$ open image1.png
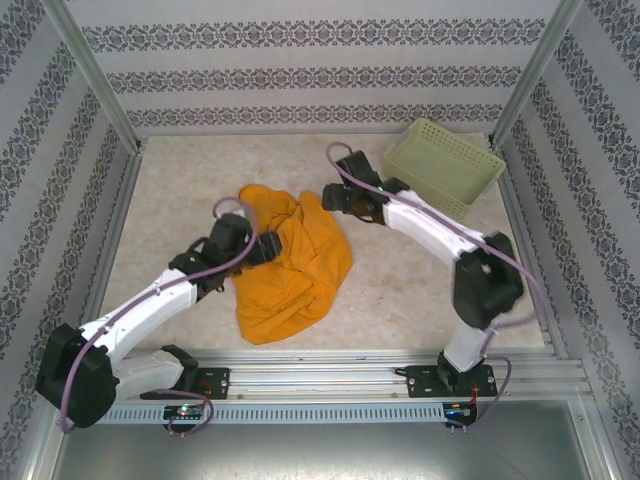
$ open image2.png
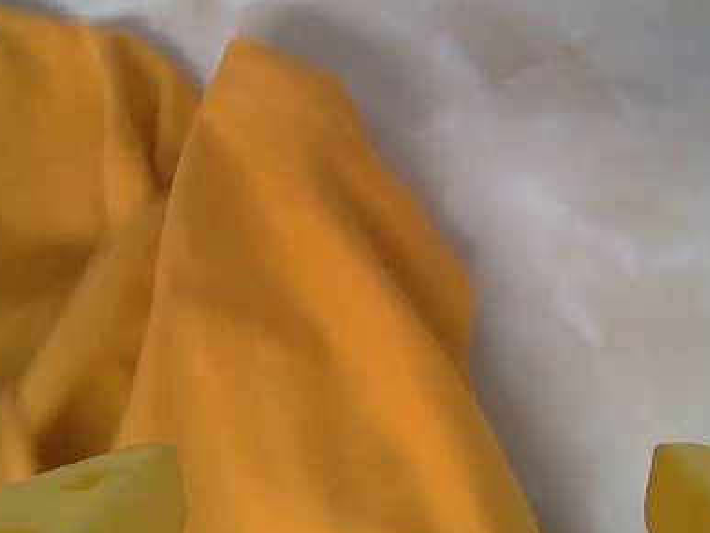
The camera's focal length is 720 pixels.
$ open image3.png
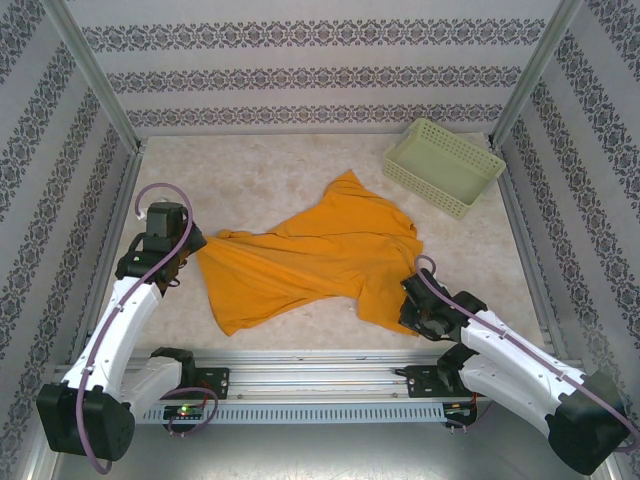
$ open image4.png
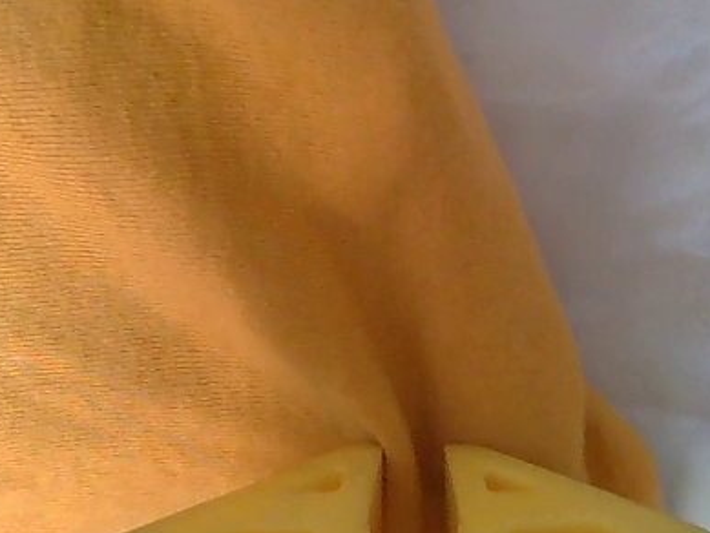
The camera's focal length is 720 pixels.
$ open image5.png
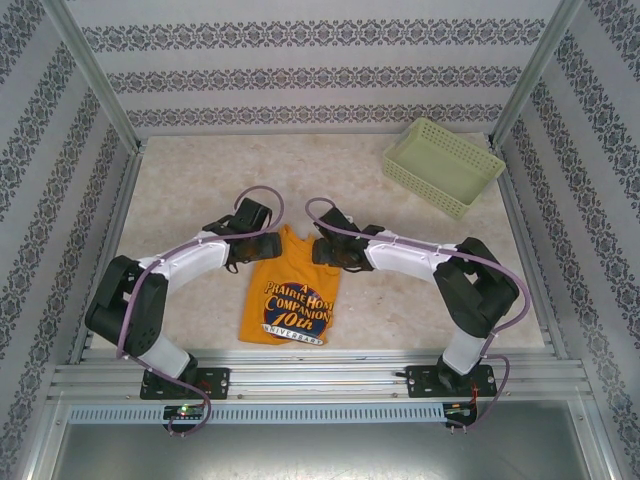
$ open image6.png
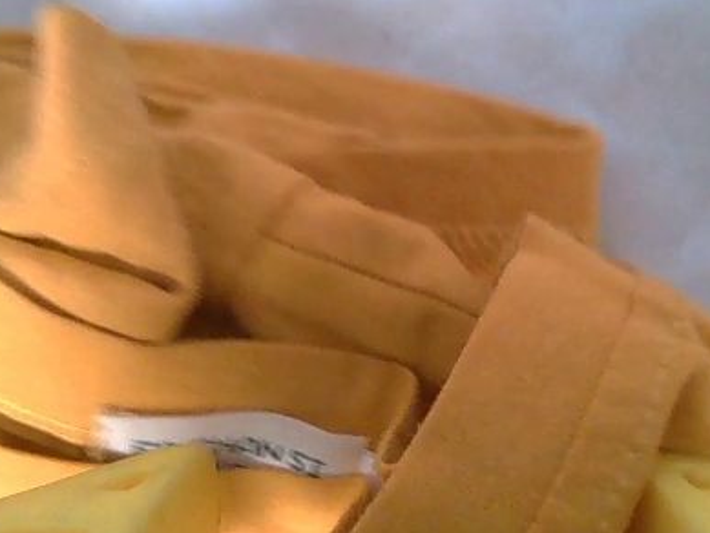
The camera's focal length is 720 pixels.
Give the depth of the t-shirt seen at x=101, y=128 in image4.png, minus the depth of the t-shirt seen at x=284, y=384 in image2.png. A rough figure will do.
-9 cm.
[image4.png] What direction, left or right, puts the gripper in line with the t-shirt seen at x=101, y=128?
Left.
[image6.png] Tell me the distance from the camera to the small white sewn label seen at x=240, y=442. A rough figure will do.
10 cm.
